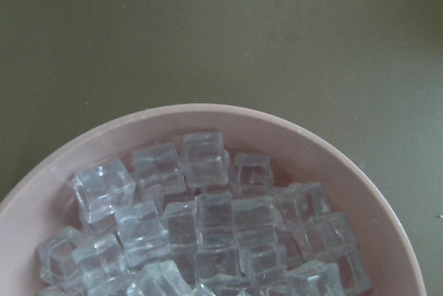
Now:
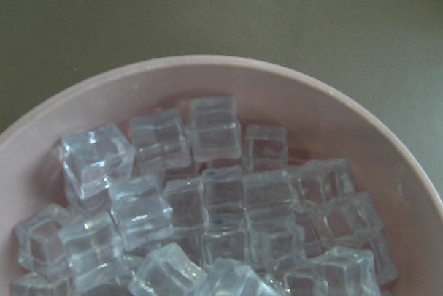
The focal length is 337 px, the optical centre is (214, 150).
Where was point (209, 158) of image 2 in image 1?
[202, 184]
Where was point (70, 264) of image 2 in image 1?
[83, 280]
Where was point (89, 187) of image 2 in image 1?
[96, 214]
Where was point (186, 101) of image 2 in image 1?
[179, 136]
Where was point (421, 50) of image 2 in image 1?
[404, 73]
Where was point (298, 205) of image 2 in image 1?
[281, 224]
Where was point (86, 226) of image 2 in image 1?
[95, 246]
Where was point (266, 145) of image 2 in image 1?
[252, 171]
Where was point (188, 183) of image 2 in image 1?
[185, 205]
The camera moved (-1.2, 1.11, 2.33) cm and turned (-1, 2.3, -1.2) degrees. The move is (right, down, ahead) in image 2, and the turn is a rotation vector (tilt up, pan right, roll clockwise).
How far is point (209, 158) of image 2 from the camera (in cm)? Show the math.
Same point in image 1: (202, 184)
Lens distortion: small
With the camera's turn undone = (202, 184) rotated by (1, -2.3, 1.2) degrees = (188, 178)
Parallax in x = 188 - 209 = -21 px
Pixels from centre = 188 - 214 = -26 px
Depth = (focal length * move right - pixels from centre * move ahead) / parallax = (337 * (-1.2) - (-26) * 2.33) / (-21) = (-404.4 - (-60.58)) / (-21) = -343.82 / (-21) = 16.4 cm
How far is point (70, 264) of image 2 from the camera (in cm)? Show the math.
Same point in image 1: (83, 280)
Lens distortion: small
With the camera's turn undone = (83, 280) rotated by (1, -2.3, 1.2) degrees = (65, 272)
Parallax in y = 272 - 264 = 8 px, too small to triangulate
Estimated depth ~ 14.3 cm
